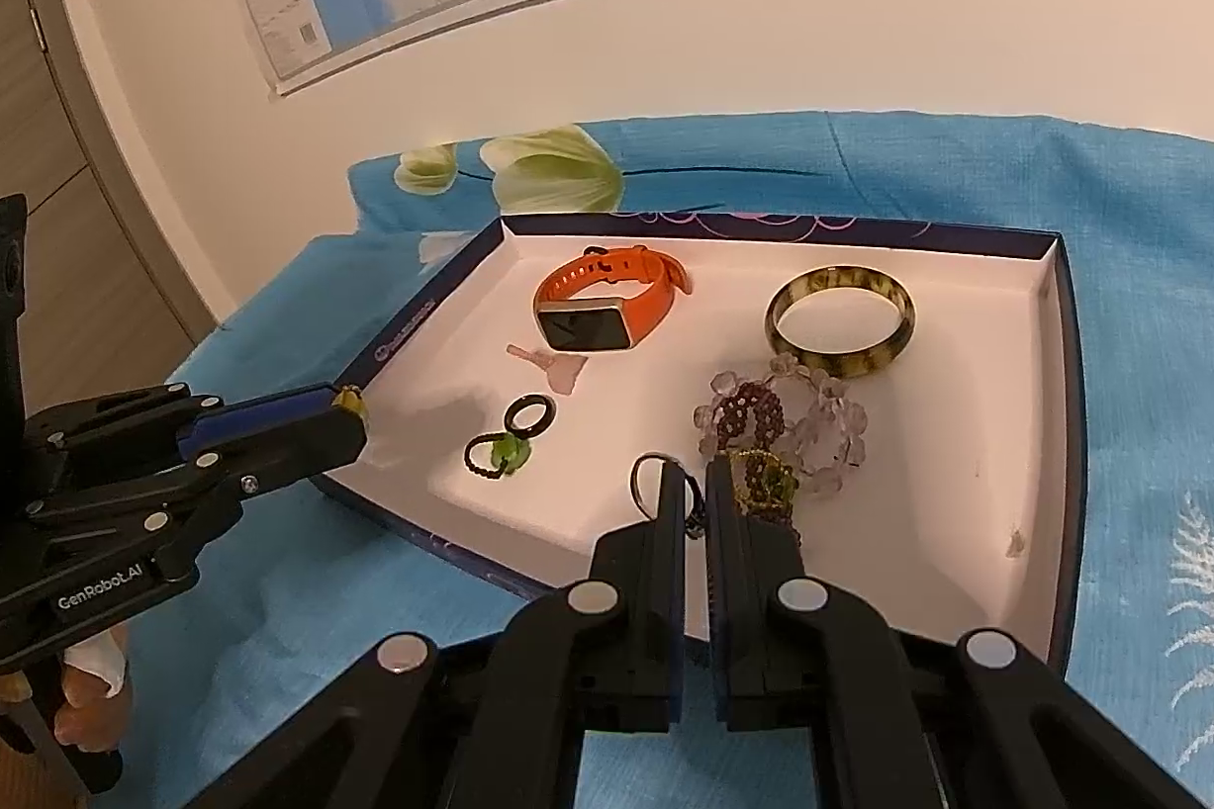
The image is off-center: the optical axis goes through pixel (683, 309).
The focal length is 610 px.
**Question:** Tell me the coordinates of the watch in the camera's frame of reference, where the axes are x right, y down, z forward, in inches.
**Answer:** (-1.4, -0.4, 10.1)

